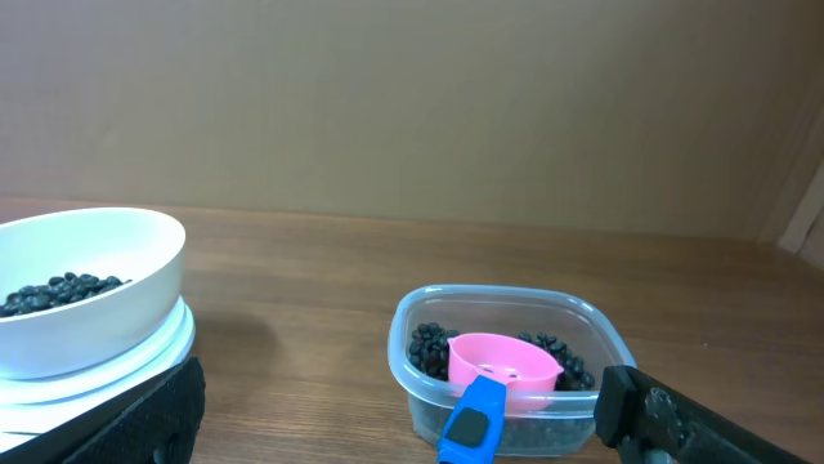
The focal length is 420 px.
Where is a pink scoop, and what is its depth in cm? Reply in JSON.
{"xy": [496, 356], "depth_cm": 31.7}
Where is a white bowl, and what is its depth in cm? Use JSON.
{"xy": [121, 242], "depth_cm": 37.5}
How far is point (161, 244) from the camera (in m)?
0.362
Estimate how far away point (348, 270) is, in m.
0.499
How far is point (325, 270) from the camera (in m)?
0.496
